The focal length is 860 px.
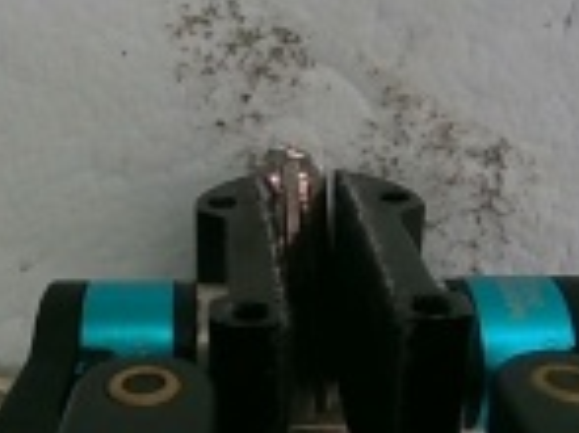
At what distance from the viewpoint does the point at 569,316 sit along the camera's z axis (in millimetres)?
82

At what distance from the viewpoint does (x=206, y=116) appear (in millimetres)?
112

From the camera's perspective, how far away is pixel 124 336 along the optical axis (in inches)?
3.20

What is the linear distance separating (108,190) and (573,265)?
2.40 inches

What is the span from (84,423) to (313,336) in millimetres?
35

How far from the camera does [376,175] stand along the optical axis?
112 mm

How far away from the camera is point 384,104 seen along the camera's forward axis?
0.368 feet

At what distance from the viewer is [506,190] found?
0.369 feet

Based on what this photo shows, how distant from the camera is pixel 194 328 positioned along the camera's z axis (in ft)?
0.271

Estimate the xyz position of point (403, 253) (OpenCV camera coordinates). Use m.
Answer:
(0.010, 0.003, 0.081)

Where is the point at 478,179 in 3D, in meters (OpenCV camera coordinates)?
(0.024, -0.005, 0.112)

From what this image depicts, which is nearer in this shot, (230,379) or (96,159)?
(230,379)

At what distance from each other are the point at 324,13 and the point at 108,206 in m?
0.038

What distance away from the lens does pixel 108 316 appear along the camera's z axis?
0.271 feet

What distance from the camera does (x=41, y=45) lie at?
11.2 centimetres

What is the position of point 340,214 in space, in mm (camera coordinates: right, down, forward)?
(5, 0, 93)

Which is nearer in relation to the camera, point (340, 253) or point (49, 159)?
point (340, 253)

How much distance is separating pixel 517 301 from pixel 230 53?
0.050 m

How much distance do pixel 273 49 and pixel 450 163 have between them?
27mm

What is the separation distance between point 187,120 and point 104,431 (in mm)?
56

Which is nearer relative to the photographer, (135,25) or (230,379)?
(230,379)
